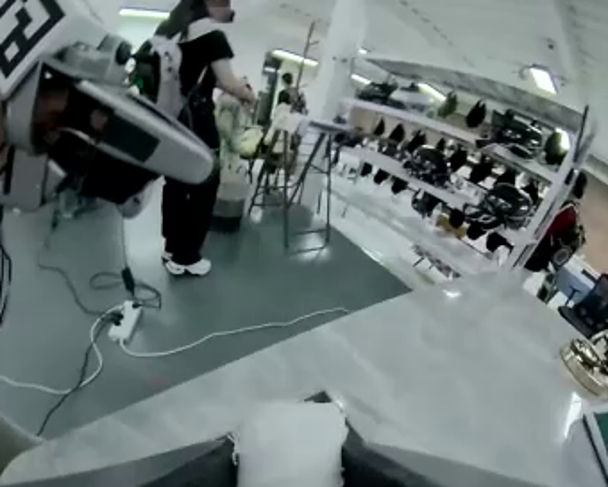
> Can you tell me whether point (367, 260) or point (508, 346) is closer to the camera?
Point (508, 346) sits closer.
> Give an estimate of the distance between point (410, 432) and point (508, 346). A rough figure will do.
Roughly 0.3 m in a straight line.
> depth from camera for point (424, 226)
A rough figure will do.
Point (424, 226) sits about 2.3 m away.
